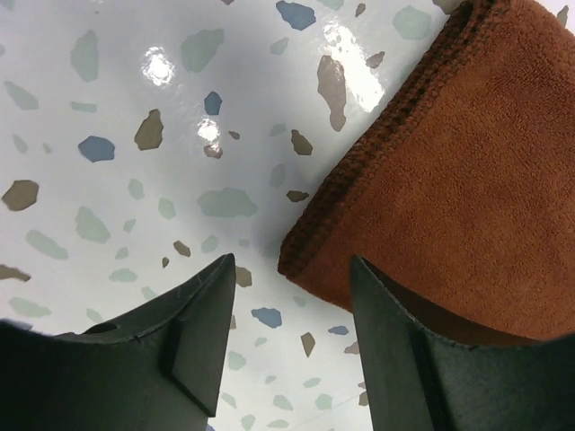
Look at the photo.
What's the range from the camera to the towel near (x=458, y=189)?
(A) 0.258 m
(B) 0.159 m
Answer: B
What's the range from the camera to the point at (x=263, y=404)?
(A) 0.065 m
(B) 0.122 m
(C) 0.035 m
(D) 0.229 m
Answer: D
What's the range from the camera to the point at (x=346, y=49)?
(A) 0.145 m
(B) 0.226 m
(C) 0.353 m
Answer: A
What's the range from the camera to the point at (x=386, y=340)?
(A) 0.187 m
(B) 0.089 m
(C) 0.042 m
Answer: B
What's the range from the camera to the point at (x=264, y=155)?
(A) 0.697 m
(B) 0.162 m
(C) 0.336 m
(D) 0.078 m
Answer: B
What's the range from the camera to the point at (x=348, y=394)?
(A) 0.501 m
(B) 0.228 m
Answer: B
